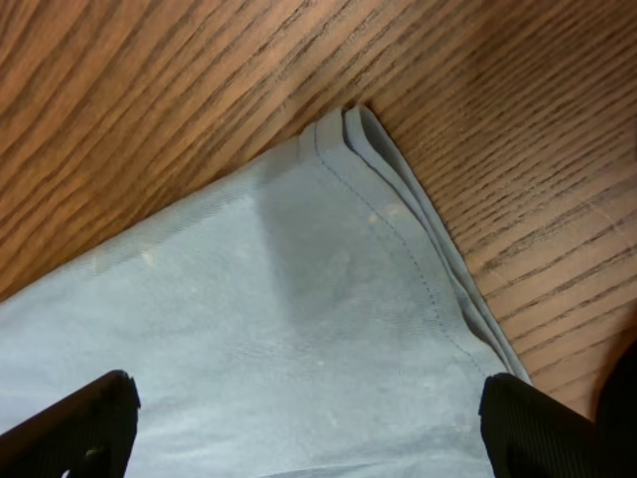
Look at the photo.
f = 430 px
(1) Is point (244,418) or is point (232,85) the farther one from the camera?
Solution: Point (244,418)
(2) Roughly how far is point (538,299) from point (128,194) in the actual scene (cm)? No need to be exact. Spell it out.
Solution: Sixteen centimetres
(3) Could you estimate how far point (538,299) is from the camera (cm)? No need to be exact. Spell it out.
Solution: Sixteen centimetres
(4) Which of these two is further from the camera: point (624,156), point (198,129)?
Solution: Point (198,129)
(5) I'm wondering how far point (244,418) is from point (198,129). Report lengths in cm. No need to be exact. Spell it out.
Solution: Fifteen centimetres
